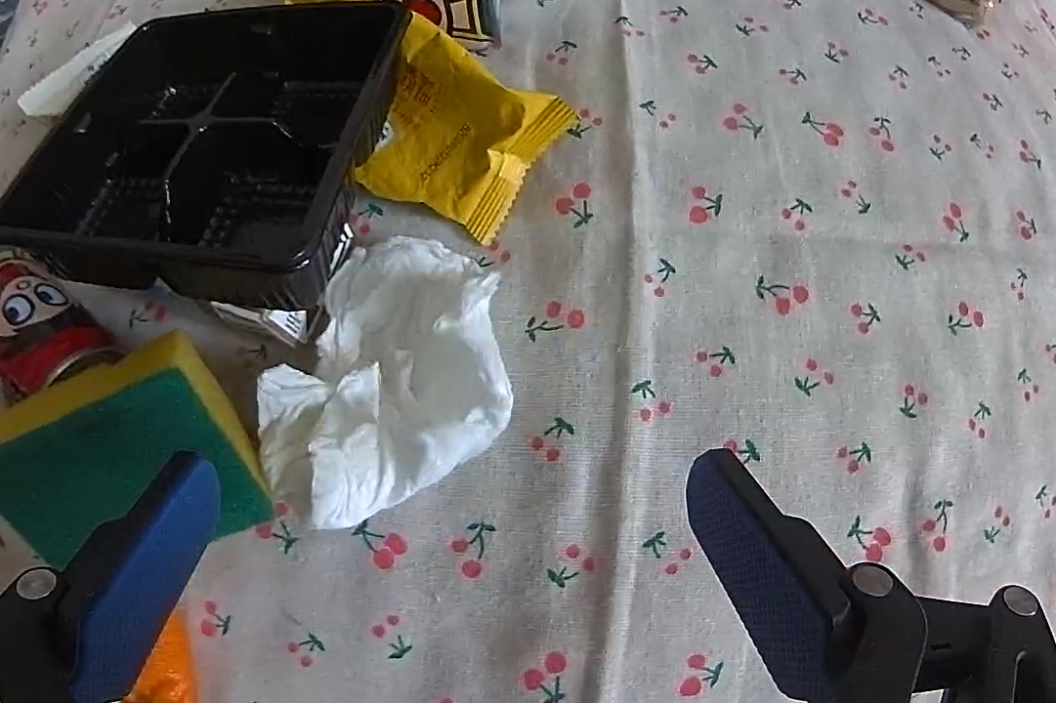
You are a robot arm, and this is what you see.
Imagine a barrier running down the right edge of the frame. Which would be nearer to it sideways, the yellow-green sponge or the yellow wrapper? Answer: The yellow wrapper
Printed on a clear overhead transparency and flipped over, which side of the crumpled white tissue would the yellow-green sponge show up on, left or right? Answer: Right
Counting pixel rows from the top of the image, which of the yellow wrapper or the yellow-green sponge has the higher row index? Answer: The yellow-green sponge
